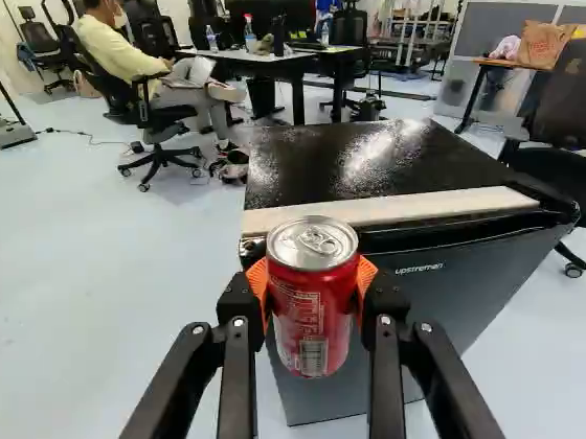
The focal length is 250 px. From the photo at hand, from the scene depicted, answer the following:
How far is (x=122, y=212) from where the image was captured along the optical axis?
1.767m

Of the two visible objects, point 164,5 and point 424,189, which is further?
point 164,5

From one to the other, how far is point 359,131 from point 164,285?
3.817 feet

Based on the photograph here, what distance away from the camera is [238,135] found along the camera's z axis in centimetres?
285.3

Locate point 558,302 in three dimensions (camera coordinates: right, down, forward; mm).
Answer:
(1226, 386, 1031)

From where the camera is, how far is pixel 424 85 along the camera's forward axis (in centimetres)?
435.1

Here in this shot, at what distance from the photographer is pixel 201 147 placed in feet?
8.406

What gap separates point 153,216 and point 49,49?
17.933ft

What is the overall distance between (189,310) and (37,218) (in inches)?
57.57

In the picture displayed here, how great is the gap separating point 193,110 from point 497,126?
3275 mm

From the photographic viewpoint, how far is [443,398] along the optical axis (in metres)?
0.091

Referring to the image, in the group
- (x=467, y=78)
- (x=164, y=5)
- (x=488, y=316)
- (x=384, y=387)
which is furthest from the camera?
(x=164, y=5)

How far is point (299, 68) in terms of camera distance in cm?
177.3

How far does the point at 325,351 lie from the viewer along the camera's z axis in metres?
0.161

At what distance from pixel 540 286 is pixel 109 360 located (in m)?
1.916

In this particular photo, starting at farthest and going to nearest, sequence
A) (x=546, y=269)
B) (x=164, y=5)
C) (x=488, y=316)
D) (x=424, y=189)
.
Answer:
(x=164, y=5)
(x=546, y=269)
(x=488, y=316)
(x=424, y=189)

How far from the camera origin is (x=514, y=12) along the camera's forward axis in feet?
7.014

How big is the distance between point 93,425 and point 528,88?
161.22 inches

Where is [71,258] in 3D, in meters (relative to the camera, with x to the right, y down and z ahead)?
(-1.206, 0.216, 1.451)

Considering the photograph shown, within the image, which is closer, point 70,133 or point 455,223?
point 455,223

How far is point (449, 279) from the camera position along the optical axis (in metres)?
0.361

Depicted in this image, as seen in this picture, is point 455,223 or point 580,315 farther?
point 580,315

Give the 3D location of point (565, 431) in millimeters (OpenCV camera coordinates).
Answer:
(877, 686, 689)
